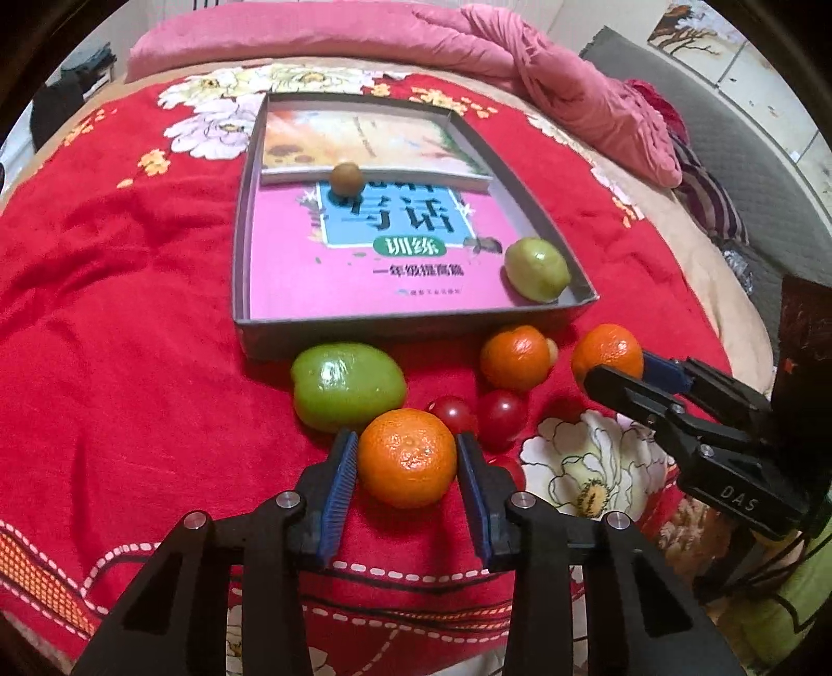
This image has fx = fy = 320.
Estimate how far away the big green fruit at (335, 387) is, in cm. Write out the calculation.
Physical size ≈ 5.1 cm
Opposite edges: (292, 392), (406, 381)
Size in the image = √((406 - 292)² + (392 - 381)²) = 115 px
Distance = focal length × physical size / size in the image = 320 × 5.1 / 115 = 14.2 cm
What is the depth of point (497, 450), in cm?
16.9
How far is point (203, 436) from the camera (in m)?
0.121
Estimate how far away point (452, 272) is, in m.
0.206
